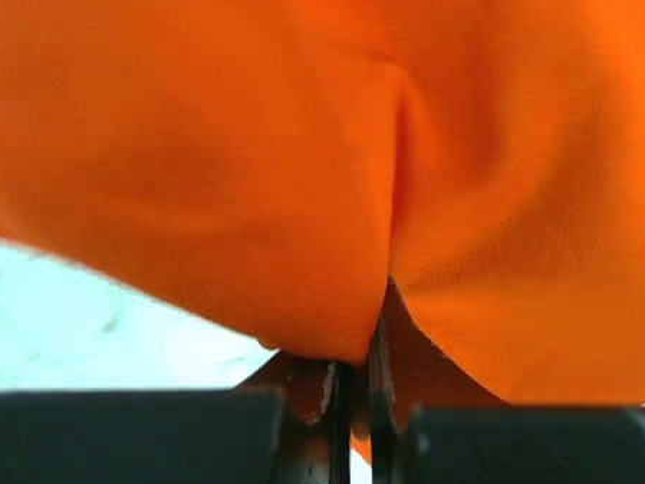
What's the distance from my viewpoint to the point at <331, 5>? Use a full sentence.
The distance from the camera to the point at <331, 5> is 125 mm.
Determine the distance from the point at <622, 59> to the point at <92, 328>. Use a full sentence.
The straight-line distance between the point at <622, 59> and the point at <92, 328> is 180 mm.
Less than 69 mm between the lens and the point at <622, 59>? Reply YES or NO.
NO
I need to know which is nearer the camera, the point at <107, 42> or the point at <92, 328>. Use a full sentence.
When the point at <107, 42> and the point at <92, 328> are compared by distance to the camera, the closer is the point at <107, 42>.
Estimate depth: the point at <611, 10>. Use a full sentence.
The point at <611, 10> sits 124 mm from the camera.
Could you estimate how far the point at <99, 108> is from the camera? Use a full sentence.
In this image, the depth of the point at <99, 108> is roughly 109 mm.
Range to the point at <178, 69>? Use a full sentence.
The camera is separated from the point at <178, 69> by 111 mm.
